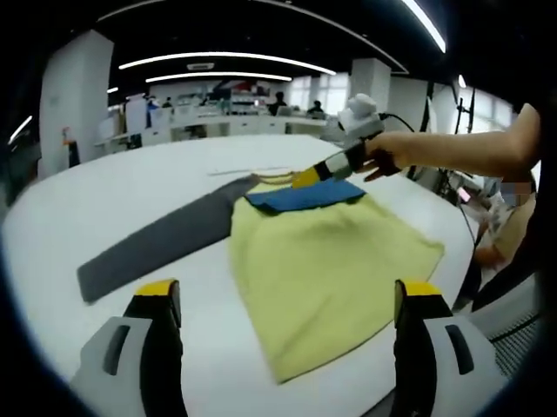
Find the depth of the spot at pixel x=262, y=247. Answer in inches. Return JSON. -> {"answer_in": 10.1}
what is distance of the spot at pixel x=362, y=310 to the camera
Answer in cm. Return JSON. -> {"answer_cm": 17.9}
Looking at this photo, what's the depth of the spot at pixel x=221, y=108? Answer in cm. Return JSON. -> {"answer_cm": 519.5}
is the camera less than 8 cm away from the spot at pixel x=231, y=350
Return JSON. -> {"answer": false}
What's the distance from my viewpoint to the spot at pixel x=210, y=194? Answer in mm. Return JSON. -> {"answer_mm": 382}
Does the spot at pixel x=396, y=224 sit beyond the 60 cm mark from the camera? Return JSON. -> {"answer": false}
